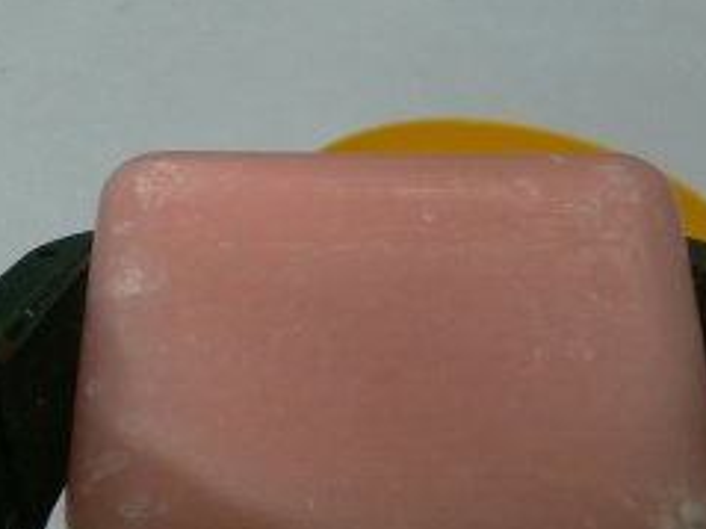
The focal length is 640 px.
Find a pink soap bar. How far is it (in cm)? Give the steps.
Pixel: (397, 394)
Edge pixels: (81, 366), (704, 366)
Size in pixels = 704 - 81 = 623 px
True size ≈ 7.3 cm
Distance = focal length × true size / size in pixels = 640 × 7.3 / 623 = 7.5 cm
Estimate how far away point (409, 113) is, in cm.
27.2
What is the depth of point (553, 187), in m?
0.079
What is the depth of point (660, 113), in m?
0.255
